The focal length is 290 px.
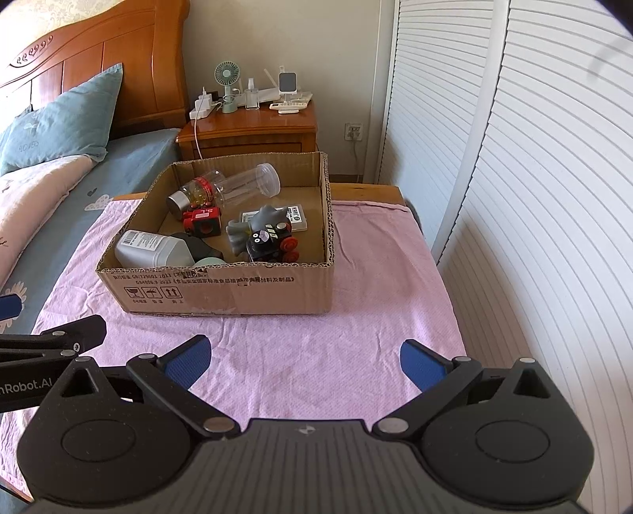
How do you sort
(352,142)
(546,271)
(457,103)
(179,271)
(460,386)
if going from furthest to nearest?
(352,142), (457,103), (546,271), (179,271), (460,386)

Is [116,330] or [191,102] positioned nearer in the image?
[116,330]

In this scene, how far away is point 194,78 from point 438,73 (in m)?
0.947

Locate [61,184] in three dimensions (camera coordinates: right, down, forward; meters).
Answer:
(-0.743, -0.263, 0.635)

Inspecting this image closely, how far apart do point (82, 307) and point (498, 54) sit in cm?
77.4

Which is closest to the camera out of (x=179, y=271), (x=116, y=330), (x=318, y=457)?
(x=318, y=457)

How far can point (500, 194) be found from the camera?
1.410 feet

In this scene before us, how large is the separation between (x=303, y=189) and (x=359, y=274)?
0.181 metres

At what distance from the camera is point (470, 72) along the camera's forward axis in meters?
0.463

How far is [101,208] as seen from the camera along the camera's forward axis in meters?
0.619

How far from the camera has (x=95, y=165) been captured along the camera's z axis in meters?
0.784

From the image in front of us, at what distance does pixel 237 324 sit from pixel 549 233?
0.436 meters

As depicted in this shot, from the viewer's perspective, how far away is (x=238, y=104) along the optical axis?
100.2 centimetres

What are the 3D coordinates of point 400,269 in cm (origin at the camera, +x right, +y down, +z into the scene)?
(11.7, -0.3, 35.4)

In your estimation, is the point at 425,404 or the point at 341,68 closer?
the point at 425,404

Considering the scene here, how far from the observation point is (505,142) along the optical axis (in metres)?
0.386

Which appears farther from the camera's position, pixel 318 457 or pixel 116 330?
pixel 116 330

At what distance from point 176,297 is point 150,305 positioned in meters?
0.040

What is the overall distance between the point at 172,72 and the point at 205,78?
0.196 metres

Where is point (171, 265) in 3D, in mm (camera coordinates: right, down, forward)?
(-137, -7, 278)

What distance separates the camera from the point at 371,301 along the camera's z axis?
0.323 m

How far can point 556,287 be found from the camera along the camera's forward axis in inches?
11.96

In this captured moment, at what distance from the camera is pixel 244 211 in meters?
0.416
